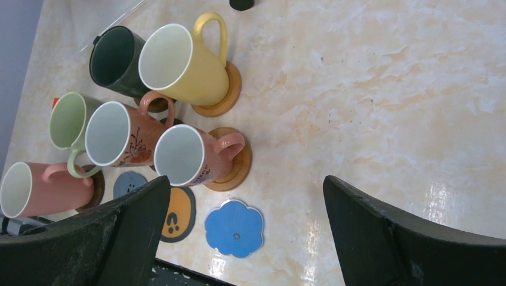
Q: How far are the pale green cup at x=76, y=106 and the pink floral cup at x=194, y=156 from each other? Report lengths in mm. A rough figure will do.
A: 243 millimeters
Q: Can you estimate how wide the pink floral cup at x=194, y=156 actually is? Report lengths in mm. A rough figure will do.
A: 59 millimeters
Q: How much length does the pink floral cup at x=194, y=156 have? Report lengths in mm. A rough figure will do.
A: 93 millimeters
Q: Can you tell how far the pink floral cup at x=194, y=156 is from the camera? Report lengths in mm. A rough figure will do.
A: 309 millimeters
